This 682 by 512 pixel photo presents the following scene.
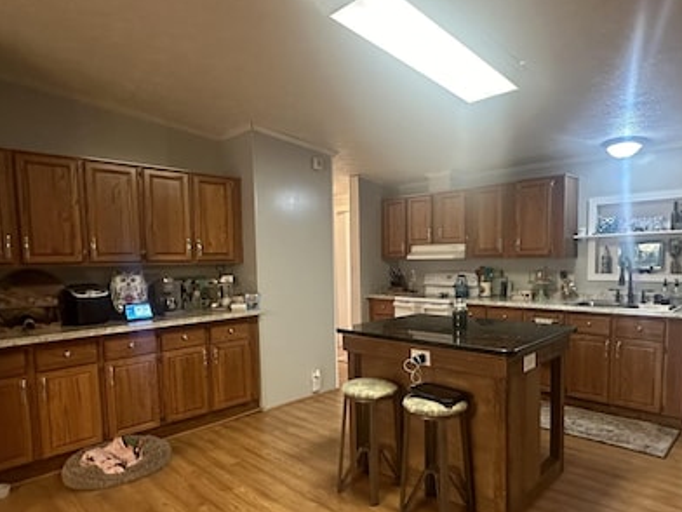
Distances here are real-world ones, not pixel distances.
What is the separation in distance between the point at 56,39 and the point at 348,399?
2.77 metres

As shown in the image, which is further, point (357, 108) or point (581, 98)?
point (357, 108)

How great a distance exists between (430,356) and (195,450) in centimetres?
208

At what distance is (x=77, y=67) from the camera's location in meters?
3.32

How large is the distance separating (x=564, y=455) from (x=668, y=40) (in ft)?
8.58

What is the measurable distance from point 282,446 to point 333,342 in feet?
5.26

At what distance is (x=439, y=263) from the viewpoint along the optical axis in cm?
587

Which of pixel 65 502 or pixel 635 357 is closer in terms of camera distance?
pixel 65 502

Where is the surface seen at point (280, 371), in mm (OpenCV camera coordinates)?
(-572, 1174, 4408)

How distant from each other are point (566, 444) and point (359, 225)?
3726mm

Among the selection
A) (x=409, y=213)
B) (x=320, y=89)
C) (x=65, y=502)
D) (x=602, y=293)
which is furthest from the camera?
(x=409, y=213)

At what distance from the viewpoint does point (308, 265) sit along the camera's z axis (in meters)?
4.73

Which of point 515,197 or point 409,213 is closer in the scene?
point 515,197

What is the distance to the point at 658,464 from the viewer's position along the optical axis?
8.99ft

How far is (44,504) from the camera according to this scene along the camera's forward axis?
272 cm

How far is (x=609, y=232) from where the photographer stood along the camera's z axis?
4272mm

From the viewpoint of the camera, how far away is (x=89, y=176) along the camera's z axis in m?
3.60

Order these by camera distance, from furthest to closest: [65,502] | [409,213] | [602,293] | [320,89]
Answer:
[409,213]
[602,293]
[320,89]
[65,502]

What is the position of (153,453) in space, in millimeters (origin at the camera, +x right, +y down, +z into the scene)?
(-1349, 1464, 3281)

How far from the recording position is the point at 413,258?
5.83 m

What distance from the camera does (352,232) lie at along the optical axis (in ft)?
20.0

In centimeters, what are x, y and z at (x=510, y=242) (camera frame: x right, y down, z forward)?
(191, -13, 480)

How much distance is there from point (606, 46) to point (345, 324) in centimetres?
505
